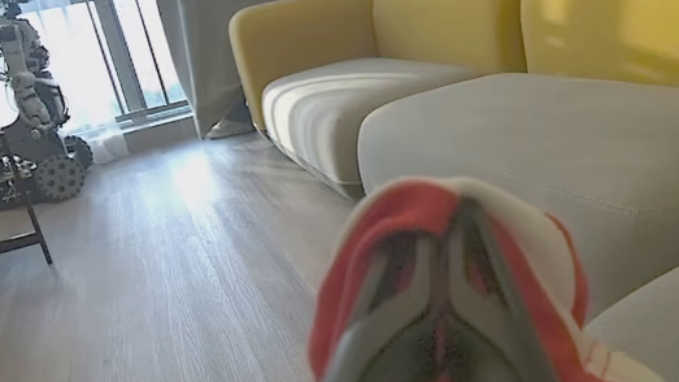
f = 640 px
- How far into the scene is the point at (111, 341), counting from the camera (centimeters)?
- 164cm
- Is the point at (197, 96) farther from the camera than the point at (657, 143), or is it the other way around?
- the point at (197, 96)
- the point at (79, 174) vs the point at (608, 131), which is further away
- the point at (79, 174)
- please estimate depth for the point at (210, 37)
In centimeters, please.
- 338cm
